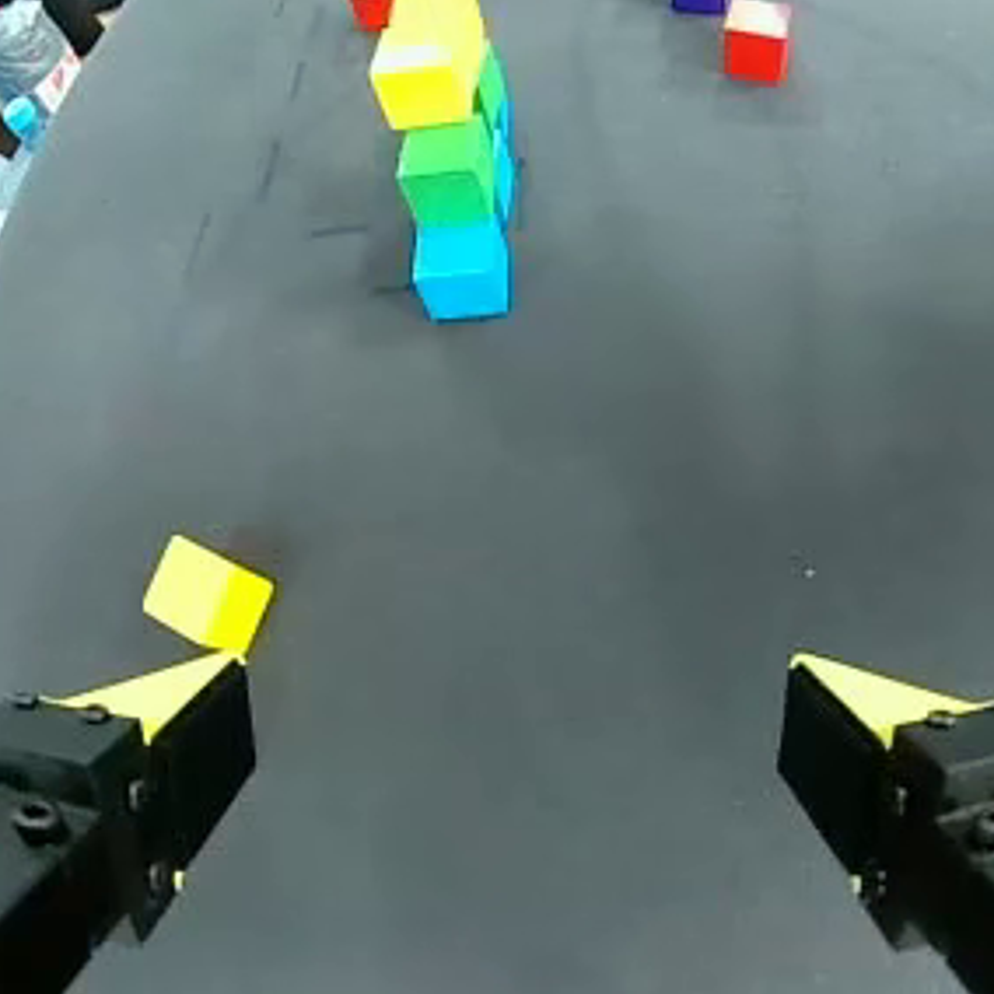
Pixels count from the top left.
The green cube @ (446, 173) lies at roughly 25.3 cm from the camera.
The width of the green cube @ (446, 173) is 3.3 cm.
